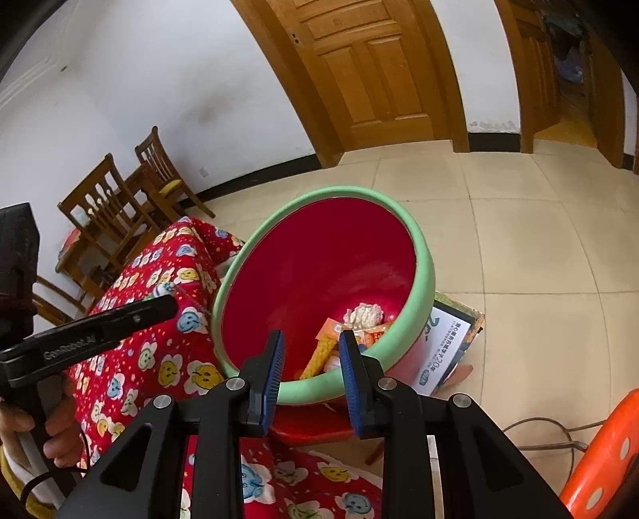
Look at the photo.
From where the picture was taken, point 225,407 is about 63 mm away.
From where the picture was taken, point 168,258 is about 342 mm away.
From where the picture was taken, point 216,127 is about 1529 mm away.
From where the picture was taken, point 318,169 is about 1628 mm away.
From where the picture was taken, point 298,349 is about 396 mm away.
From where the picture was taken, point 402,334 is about 157 mm away.
